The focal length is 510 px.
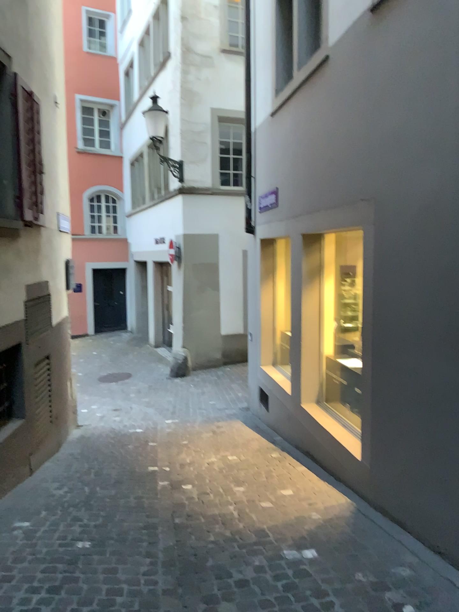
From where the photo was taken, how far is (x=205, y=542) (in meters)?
3.13

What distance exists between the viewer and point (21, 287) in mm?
4266

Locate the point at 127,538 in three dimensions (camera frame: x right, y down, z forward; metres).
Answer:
(-0.64, 1.50, 3.21)

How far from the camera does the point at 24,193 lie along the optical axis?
441 cm

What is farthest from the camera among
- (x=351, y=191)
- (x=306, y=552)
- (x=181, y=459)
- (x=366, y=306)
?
(x=181, y=459)

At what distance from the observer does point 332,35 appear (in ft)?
13.1

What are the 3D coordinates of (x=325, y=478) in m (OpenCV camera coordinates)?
(0.80, 1.48, 4.22)

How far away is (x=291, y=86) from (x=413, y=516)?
3847 millimetres

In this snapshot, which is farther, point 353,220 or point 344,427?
point 344,427

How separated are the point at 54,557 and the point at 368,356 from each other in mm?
2313

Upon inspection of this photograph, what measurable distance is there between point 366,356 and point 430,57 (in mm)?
1880

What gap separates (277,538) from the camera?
3.14 m

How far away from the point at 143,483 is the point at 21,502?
0.96 meters

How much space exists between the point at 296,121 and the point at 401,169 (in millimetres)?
2093

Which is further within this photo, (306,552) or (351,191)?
(351,191)

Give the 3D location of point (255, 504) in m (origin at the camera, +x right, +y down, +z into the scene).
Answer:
(0.20, 1.51, 3.74)

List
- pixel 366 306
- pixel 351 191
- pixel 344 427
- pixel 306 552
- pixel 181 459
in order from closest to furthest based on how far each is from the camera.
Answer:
pixel 306 552 < pixel 366 306 < pixel 351 191 < pixel 344 427 < pixel 181 459

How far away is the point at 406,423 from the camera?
3.06 meters

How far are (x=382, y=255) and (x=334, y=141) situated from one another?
1.24 metres

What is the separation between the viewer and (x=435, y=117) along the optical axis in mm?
2701

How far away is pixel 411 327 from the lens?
301 centimetres

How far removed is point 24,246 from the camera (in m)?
4.27
